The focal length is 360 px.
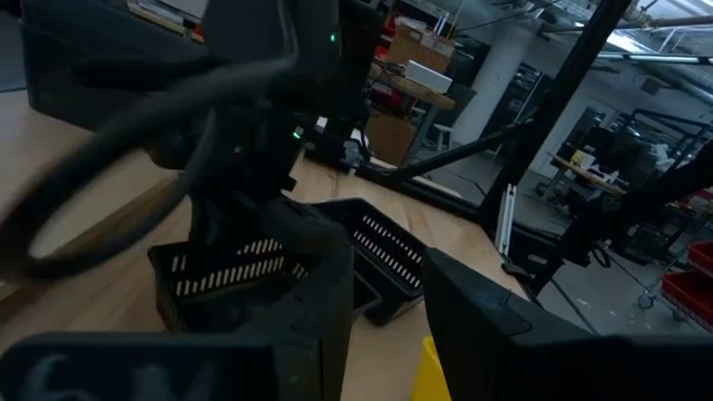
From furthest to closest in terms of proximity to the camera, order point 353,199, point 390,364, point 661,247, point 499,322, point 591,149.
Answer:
point 591,149 > point 661,247 > point 353,199 > point 390,364 > point 499,322

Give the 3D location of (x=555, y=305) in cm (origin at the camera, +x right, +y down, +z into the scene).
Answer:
(136.9, 71.1, 250.3)

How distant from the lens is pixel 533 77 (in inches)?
181.98

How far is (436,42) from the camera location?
2.387 metres

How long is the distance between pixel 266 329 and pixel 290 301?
1.1 cm

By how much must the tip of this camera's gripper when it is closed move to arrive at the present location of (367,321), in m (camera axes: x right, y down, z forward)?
(-0.003, 0.098, 0.249)

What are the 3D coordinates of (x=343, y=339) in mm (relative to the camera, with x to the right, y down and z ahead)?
(-4, 31, 83)

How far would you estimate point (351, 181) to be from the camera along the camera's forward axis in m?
0.694

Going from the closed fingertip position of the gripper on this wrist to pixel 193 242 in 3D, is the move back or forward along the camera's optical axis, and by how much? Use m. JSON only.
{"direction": "forward", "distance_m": 0.157}

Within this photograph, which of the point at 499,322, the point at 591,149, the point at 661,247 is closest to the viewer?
the point at 499,322

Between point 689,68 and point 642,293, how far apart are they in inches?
105.98

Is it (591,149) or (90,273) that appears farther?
(591,149)

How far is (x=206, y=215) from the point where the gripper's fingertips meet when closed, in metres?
0.190

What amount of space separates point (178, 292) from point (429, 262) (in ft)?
0.793

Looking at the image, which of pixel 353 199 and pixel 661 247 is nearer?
pixel 353 199

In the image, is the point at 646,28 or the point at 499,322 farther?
the point at 646,28

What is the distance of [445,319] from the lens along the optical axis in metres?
0.086

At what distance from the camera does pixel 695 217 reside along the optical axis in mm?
3380

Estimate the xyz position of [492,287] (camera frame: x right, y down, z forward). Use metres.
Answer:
(0.028, 0.018, 0.077)

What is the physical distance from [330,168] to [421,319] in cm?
38.9

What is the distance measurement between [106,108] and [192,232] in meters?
0.216

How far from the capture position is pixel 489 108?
15.728 ft

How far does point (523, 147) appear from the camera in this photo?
2.356 feet

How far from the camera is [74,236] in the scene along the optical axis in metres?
0.261

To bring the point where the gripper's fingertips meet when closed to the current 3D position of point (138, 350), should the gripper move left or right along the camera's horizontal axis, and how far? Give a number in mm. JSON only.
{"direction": "left", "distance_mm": 31}

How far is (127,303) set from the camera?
263 mm

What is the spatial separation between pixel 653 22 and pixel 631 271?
261.4cm
